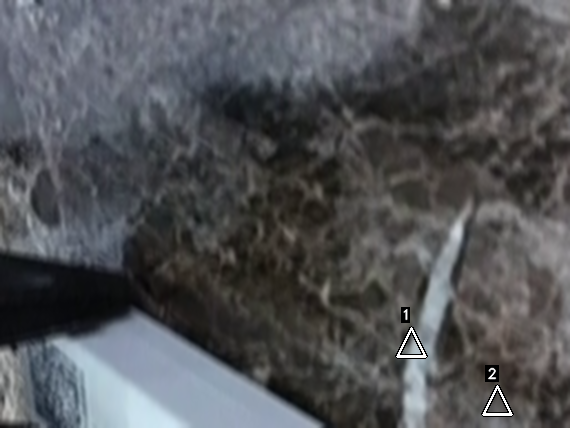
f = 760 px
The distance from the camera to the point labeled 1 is 11.0 centimeters.
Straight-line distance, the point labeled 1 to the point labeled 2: 1.6 centimeters.
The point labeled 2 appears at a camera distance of 10.0 centimeters.
